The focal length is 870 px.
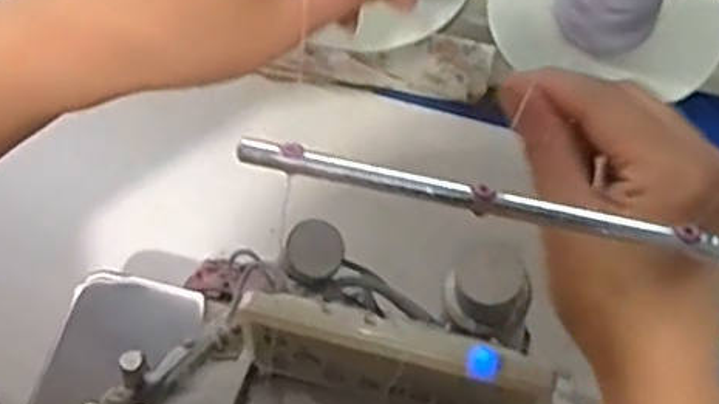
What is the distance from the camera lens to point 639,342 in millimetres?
297

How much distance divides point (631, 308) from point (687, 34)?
214 millimetres

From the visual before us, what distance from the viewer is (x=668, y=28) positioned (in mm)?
457

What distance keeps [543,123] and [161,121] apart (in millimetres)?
538

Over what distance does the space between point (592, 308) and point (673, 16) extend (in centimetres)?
22.5

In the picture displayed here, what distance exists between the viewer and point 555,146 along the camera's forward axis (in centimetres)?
31.8

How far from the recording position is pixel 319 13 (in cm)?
28.7

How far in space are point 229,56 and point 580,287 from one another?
143 mm

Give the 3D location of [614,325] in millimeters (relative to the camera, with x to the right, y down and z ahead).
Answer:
(88, 42, 300)

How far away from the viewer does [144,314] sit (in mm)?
596

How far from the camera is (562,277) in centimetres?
31.0

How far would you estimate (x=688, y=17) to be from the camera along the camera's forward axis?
0.46 metres

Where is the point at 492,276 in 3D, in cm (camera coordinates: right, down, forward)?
(7.6, 4.2, 50.1)

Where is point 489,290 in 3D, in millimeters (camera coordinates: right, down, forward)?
(75, 50, 501)

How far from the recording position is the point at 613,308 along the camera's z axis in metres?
0.30

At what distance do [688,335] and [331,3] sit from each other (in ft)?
0.54

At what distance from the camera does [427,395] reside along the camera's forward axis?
449mm
